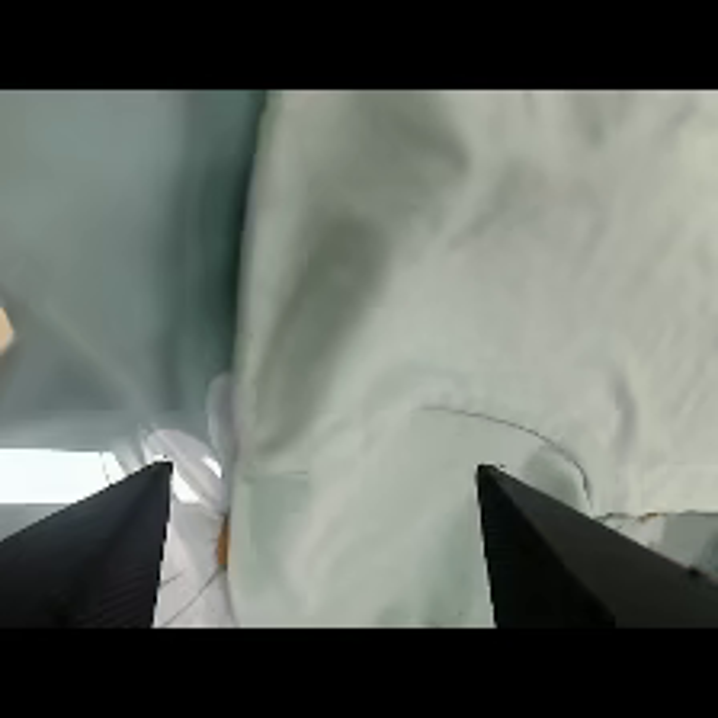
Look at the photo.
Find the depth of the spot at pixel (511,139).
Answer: I'd estimate 214 millimetres.
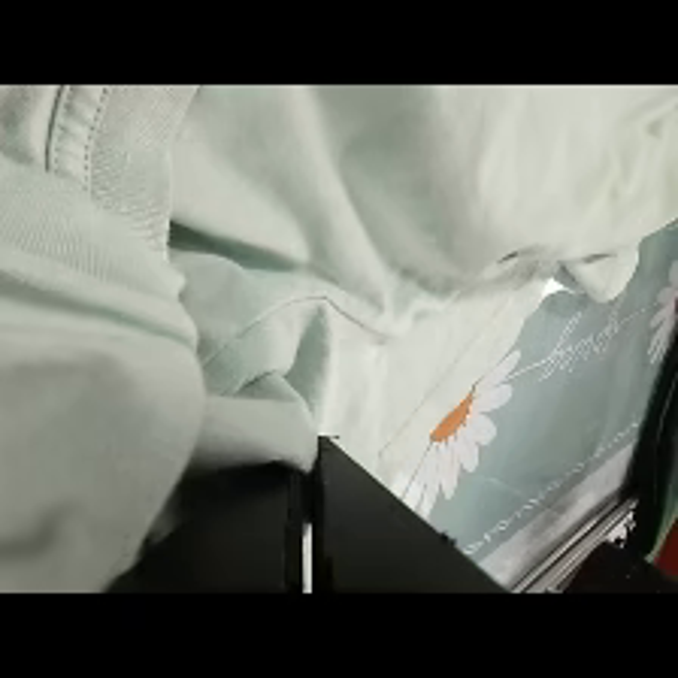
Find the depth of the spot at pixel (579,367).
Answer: I'd estimate 438 millimetres.
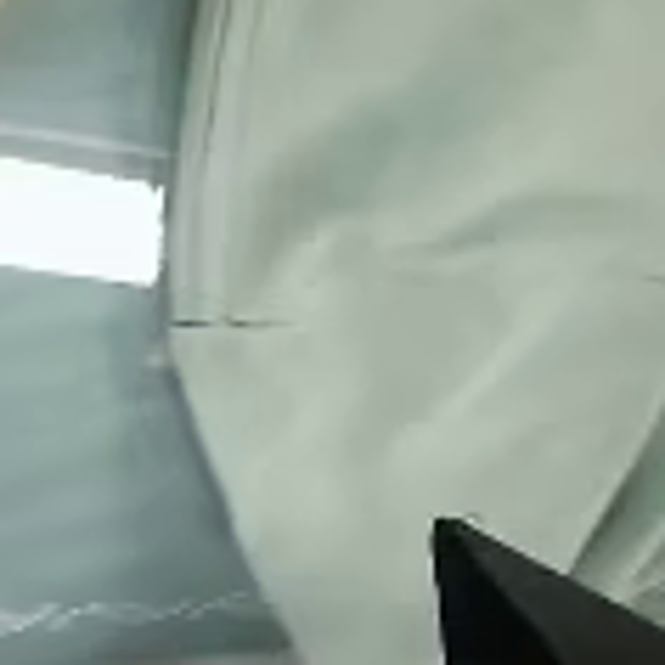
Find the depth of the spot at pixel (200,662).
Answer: I'd estimate 350 millimetres.
